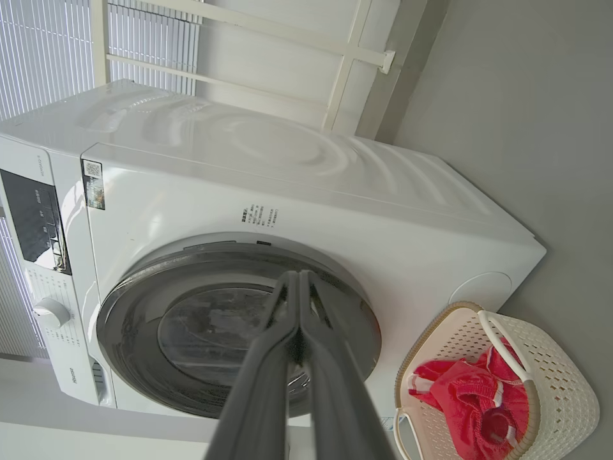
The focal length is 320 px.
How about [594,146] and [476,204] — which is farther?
[476,204]

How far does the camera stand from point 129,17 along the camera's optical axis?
1.120 meters

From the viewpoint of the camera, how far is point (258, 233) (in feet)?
1.517

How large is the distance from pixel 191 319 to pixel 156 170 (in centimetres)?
28.7

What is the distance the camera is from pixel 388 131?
1.239 metres

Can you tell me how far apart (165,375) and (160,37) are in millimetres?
1218

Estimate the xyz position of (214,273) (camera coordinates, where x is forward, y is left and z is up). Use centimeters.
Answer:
(45.9, 14.0, -6.5)

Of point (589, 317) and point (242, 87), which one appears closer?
point (589, 317)

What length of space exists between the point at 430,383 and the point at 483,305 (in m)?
0.195

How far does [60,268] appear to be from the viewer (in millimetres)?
457

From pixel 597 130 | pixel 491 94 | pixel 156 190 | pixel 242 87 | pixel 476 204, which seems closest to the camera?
pixel 156 190

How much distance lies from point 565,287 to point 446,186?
28.9cm

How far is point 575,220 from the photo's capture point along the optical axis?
0.518 meters

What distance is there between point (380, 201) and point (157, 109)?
1.558 ft

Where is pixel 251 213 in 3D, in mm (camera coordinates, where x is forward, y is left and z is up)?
(440, 78, 23)

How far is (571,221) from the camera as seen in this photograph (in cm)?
52.3

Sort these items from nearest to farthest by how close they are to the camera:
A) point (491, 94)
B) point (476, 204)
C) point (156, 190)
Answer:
point (156, 190), point (476, 204), point (491, 94)

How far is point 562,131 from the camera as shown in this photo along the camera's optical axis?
576mm

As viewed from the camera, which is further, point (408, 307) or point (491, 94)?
point (491, 94)

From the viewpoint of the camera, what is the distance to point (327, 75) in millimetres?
1324

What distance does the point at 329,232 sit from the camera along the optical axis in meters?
0.467

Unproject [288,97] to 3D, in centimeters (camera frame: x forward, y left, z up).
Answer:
(135.2, 7.8, 55.3)

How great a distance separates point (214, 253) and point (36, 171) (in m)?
0.250
